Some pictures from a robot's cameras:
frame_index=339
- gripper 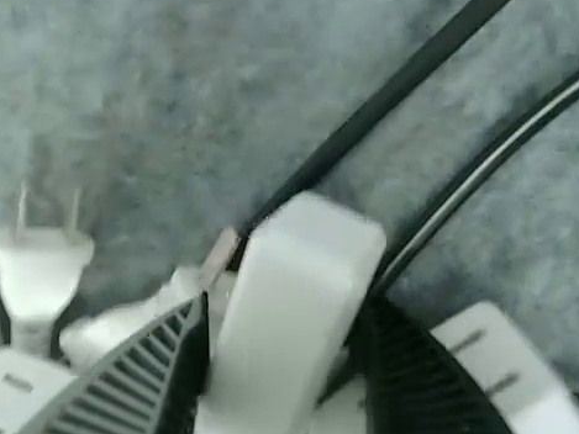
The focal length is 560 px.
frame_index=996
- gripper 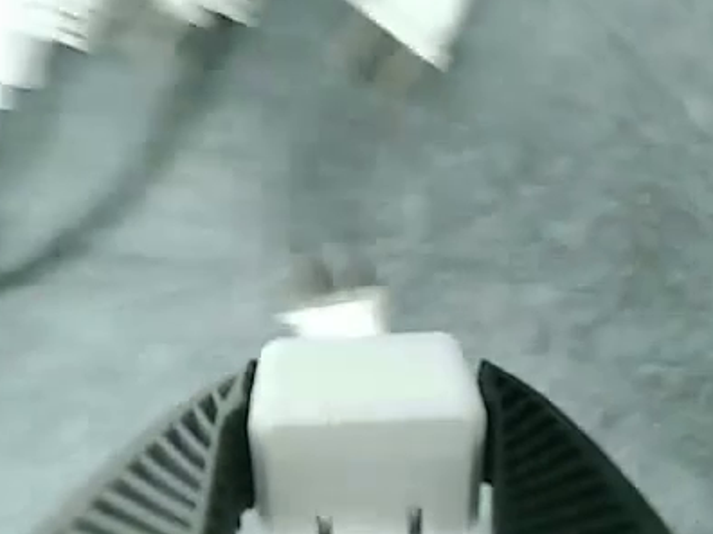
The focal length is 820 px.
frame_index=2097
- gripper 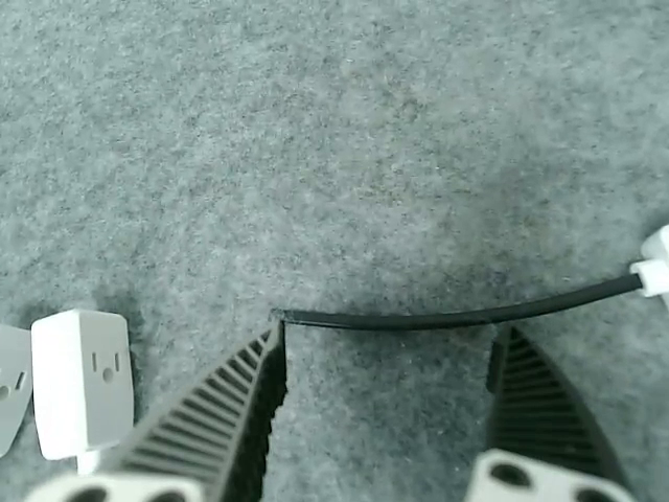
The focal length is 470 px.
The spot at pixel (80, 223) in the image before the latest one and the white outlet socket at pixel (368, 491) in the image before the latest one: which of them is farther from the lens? The spot at pixel (80, 223) in the image before the latest one
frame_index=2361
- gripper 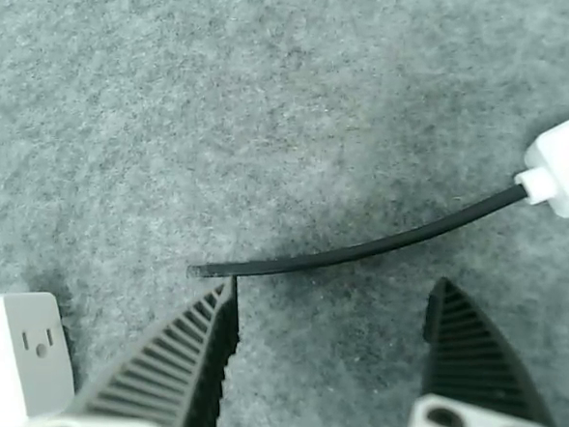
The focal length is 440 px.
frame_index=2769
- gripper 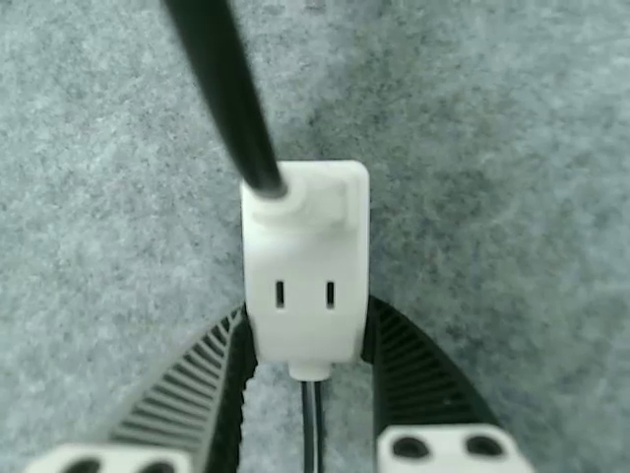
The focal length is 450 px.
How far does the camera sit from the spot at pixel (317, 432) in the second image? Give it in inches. About 4.2 inches
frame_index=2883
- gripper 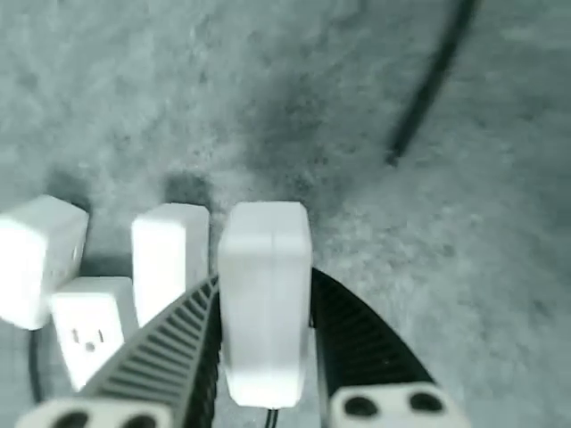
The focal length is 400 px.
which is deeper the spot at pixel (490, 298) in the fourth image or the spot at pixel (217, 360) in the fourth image The spot at pixel (490, 298) in the fourth image
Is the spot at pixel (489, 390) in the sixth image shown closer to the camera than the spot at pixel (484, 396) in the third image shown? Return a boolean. False
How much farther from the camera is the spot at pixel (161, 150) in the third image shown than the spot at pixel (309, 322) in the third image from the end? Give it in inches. 1.8 inches
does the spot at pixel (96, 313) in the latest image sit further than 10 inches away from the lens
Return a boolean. False
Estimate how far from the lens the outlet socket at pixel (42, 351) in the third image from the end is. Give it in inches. About 6.0 inches
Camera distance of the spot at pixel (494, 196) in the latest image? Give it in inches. About 5.9 inches
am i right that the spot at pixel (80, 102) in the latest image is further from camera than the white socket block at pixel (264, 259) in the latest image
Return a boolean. True
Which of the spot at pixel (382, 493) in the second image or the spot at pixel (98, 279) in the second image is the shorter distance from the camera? The spot at pixel (382, 493) in the second image
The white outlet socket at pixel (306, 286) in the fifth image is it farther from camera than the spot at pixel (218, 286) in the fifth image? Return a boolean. False
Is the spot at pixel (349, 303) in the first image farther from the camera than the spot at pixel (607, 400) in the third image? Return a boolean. False
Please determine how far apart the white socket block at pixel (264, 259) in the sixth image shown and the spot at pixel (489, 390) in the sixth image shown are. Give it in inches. About 5.6 inches
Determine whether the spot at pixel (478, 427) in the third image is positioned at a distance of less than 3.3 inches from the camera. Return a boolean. False
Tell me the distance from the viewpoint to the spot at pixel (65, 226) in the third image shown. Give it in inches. About 7.6 inches
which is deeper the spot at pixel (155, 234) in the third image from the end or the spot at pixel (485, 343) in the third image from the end The spot at pixel (155, 234) in the third image from the end
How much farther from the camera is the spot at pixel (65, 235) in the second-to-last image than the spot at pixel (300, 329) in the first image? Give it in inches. 1.6 inches
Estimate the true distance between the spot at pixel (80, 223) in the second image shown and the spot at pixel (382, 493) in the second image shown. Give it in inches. About 5.8 inches
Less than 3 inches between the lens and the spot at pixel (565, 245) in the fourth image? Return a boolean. False
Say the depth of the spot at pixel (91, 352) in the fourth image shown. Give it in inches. About 6.4 inches
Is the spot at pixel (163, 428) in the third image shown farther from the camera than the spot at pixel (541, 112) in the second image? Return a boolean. False
